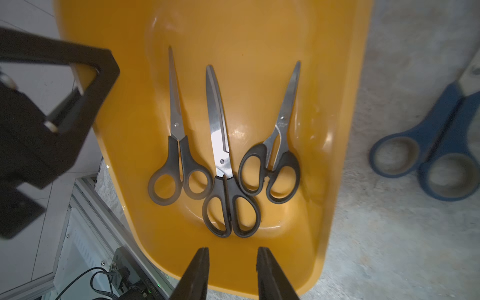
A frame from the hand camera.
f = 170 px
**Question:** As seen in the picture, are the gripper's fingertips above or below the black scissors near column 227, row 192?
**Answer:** below

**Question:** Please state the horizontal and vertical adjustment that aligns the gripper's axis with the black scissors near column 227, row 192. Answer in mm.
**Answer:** left 9 millimetres, then down 27 millimetres

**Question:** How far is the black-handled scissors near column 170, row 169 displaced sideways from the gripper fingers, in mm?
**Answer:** left 70 millimetres

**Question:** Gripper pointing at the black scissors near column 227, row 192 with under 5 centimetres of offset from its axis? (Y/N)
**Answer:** Y

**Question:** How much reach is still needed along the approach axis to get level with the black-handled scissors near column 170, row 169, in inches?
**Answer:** about 3.6 inches

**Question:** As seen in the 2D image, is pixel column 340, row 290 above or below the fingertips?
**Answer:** below

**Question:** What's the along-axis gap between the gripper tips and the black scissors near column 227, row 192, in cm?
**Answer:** about 8.4 centimetres

